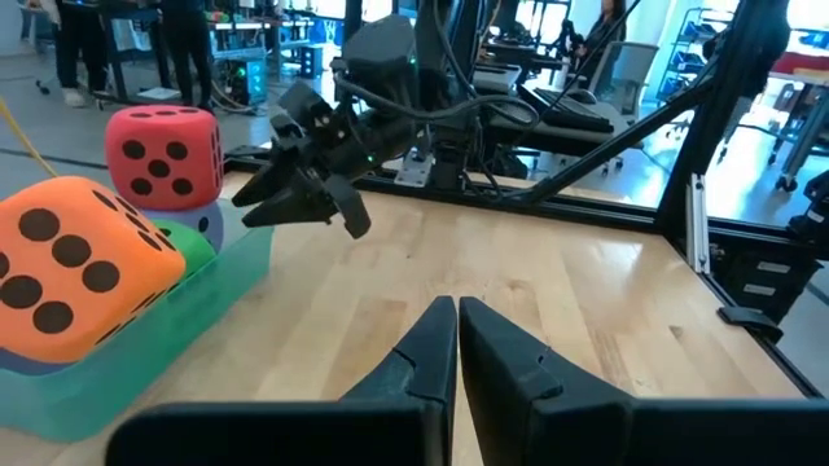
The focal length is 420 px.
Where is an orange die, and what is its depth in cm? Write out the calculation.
Position in the image: (71, 280)
Endpoints: (92, 181), (92, 348)
Size in pixels = 348 - 181 = 167 px
Physical size ≈ 9.6 cm
Distance from the camera = focal length · physical size / size in pixels = 420 · 9.6 / 167 = 24.1 cm
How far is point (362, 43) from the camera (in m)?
0.367
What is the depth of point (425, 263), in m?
0.517
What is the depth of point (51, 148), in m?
2.785
